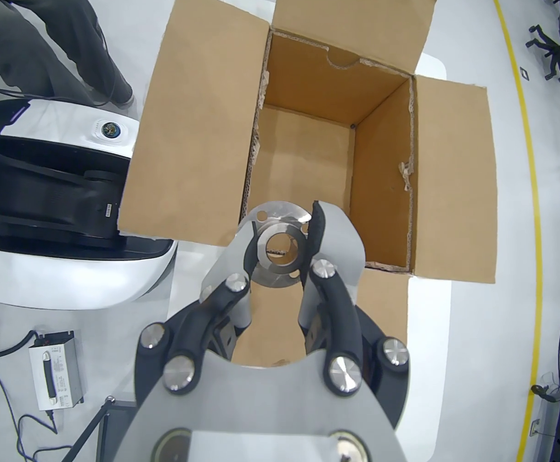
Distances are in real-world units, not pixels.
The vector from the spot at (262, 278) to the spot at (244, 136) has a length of 19.1 cm.
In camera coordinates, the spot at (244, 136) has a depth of 25.4 cm.
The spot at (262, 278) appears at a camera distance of 12.8 cm.
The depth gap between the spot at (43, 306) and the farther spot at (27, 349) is 20.2 cm.
